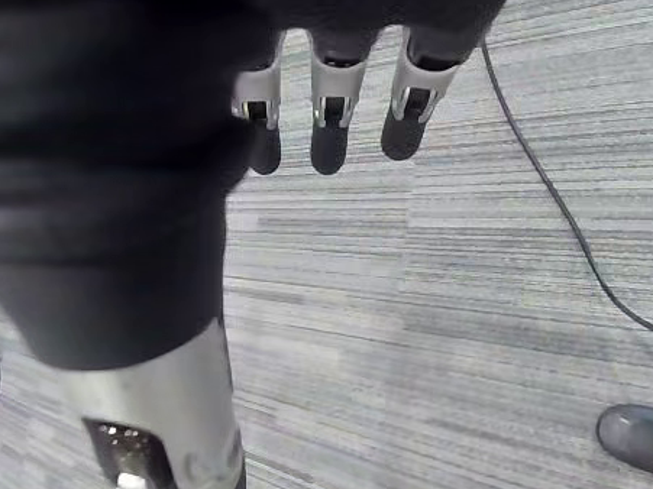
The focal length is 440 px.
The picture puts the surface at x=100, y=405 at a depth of 6 cm.
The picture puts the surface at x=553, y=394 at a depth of 55 cm.
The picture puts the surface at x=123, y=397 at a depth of 6 cm.
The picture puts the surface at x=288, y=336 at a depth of 76 cm.
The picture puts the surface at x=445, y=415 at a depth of 60 cm.
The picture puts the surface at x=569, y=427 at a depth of 54 cm.
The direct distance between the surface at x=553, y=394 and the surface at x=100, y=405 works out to 60 cm.
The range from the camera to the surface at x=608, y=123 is 59 cm.
